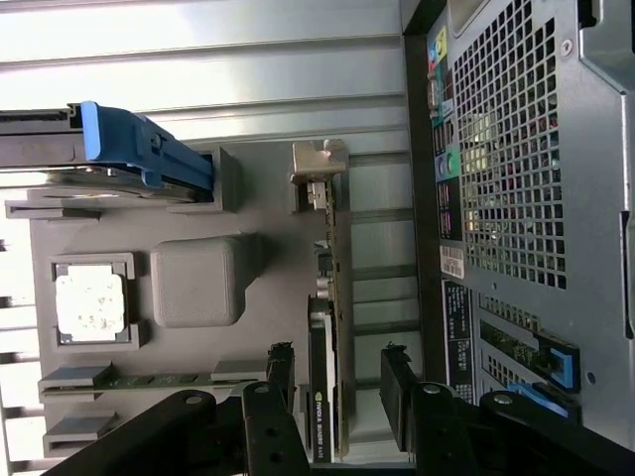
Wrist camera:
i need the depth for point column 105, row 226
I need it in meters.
Roughly 0.264 meters.

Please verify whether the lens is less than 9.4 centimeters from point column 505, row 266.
No.

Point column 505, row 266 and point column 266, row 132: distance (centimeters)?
Roughly 17.5 centimeters.

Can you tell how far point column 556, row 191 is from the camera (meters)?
Roughly 0.134 meters.

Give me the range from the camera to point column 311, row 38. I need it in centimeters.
Roughly 26.5 centimeters.

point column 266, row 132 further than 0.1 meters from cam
Yes.

